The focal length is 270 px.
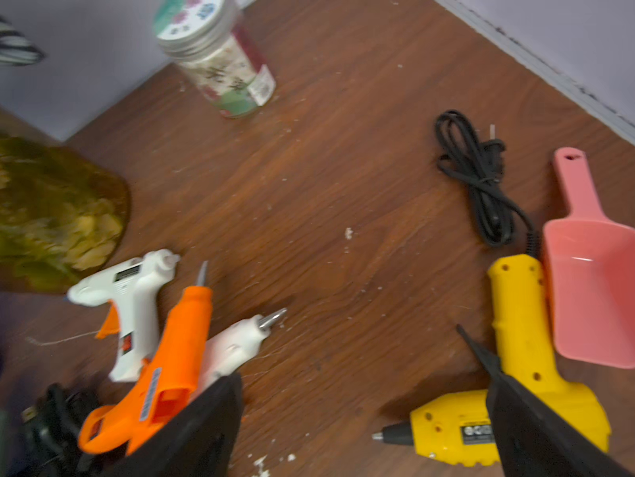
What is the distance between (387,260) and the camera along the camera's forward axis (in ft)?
0.737

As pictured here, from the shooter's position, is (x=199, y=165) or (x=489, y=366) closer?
(x=489, y=366)

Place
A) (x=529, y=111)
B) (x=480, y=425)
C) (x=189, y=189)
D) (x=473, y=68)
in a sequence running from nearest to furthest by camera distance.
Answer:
(x=480, y=425) < (x=529, y=111) < (x=473, y=68) < (x=189, y=189)

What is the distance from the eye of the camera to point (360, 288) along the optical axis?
22.5 centimetres

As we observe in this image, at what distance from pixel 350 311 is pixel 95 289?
253 millimetres

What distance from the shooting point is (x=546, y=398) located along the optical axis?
0.138m

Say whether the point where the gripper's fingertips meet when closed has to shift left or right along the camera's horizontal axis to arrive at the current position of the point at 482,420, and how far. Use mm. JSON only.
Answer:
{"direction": "right", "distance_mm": 81}

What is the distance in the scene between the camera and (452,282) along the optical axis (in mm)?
201

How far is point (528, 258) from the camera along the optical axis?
6.46 inches

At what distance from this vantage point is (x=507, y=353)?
15.5cm

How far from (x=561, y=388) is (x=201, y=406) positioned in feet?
0.628

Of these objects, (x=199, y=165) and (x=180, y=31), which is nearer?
(x=180, y=31)

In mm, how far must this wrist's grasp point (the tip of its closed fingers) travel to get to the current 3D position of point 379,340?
121

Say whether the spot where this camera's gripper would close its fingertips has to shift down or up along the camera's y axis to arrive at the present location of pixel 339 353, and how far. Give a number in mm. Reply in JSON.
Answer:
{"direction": "down", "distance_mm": 36}

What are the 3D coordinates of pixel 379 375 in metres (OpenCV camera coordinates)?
(0.048, 0.098, 0.198)

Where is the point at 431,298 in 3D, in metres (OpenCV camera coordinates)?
(0.093, 0.045, 0.203)

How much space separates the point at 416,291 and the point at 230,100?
0.278 metres

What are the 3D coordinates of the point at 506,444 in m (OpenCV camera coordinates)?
(0.059, 0.060, 0.075)

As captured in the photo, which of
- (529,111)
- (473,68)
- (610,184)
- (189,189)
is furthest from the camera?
(189,189)

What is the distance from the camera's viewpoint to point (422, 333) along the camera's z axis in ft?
0.646

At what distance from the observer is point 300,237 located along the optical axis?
262mm

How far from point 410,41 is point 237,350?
0.353m

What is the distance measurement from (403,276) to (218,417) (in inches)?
6.64

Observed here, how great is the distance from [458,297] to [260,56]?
313 mm

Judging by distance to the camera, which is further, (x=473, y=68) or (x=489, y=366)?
(x=473, y=68)

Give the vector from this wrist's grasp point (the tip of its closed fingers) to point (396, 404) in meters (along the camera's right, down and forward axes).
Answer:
(0.040, 0.062, 0.096)

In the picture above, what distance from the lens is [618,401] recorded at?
0.143 metres
